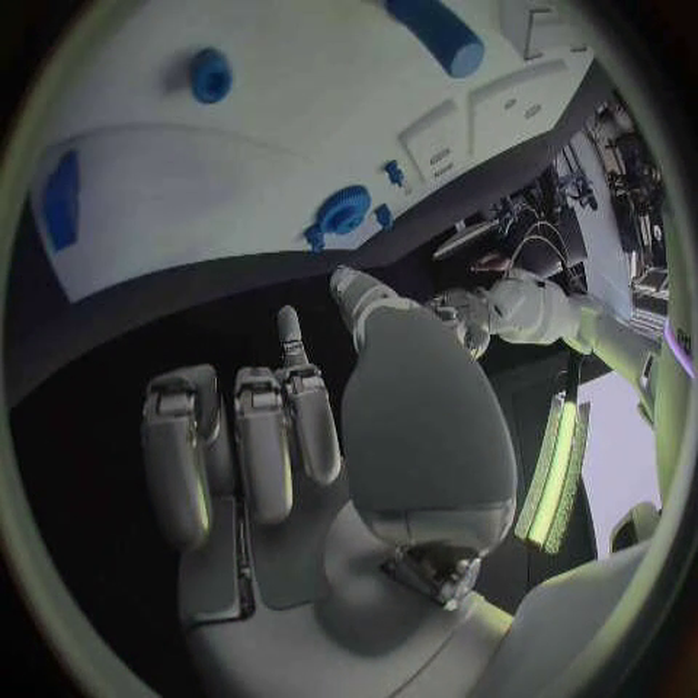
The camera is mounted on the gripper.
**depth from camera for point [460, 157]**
16.3 cm

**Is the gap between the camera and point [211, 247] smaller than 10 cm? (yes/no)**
no

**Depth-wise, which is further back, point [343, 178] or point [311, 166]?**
point [343, 178]

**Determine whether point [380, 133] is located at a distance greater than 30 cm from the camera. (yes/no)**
no

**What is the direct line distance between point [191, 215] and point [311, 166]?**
8.9 cm

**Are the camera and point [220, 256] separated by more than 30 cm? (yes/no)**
no

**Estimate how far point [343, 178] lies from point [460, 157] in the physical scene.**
14.9 cm

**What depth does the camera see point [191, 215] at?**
9.6 cm

